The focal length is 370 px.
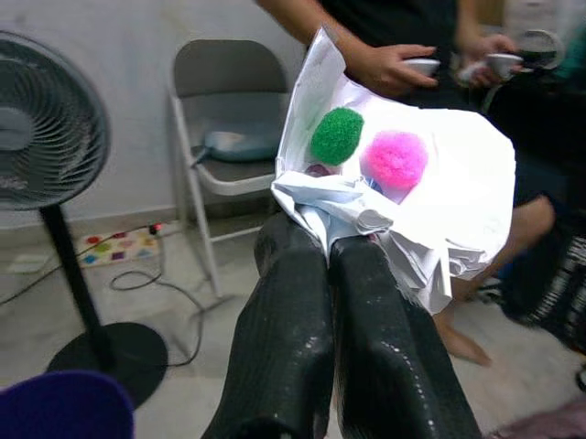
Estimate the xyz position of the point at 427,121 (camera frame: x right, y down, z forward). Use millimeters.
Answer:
(47, -33, 131)

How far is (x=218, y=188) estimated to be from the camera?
104.6cm

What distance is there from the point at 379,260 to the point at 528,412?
3.431ft

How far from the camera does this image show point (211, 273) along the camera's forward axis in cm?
117.0

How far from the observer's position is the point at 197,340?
1037 mm

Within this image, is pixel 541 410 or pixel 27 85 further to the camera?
pixel 541 410

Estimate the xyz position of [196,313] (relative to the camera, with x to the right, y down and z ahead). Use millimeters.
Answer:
(-289, 296, 1118)

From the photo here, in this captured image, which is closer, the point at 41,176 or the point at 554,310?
the point at 41,176

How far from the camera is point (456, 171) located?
0.120 m

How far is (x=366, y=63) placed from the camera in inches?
27.68

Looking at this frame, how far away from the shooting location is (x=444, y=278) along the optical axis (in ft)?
0.318

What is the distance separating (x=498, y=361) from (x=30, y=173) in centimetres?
112.2

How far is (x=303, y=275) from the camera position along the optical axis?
2.56 inches

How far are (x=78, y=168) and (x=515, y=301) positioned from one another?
1146 millimetres

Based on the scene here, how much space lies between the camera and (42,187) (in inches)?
23.88

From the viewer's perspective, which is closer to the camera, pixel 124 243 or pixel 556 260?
pixel 556 260

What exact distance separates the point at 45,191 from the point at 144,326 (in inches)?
21.80

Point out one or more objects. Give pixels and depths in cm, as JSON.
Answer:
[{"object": "crumpled white paper", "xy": [430, 184], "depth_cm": 11.6}, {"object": "green pompom", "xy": [336, 136], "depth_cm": 10.6}, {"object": "pink pompom", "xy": [396, 159], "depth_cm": 11.0}]
